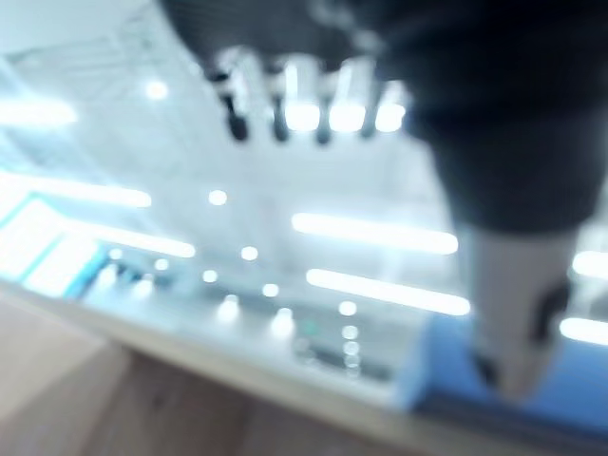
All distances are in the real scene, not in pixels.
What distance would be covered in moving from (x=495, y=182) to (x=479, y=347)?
0.074m

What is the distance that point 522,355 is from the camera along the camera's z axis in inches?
4.04

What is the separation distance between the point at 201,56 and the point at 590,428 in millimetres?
273

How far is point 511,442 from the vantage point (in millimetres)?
191

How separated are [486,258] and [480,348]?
1.88 inches

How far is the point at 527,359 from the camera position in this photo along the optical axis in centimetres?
10.4

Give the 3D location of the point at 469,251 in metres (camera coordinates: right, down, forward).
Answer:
(0.044, 0.002, 0.082)

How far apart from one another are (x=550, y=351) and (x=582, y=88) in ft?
0.296

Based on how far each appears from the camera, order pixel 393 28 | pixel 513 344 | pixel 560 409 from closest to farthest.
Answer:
1. pixel 393 28
2. pixel 513 344
3. pixel 560 409

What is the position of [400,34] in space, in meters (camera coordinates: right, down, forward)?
(0.016, -0.037, 0.052)

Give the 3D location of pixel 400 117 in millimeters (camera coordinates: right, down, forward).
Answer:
(20, -28, 65)

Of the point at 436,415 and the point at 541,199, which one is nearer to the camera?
the point at 541,199

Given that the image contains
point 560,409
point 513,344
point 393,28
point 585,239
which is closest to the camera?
point 393,28

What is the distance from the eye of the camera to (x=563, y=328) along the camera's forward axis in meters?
0.097

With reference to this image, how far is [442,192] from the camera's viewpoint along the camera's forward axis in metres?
0.070

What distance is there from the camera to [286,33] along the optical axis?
0.080 metres

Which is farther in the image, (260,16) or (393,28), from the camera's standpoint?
(260,16)

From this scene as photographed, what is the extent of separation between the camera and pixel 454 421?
198 mm

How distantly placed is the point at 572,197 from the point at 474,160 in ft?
0.066

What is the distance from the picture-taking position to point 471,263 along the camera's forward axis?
0.087 metres

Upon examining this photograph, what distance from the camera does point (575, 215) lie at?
6.1cm

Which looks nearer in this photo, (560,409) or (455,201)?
(455,201)

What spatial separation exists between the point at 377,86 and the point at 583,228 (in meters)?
0.073
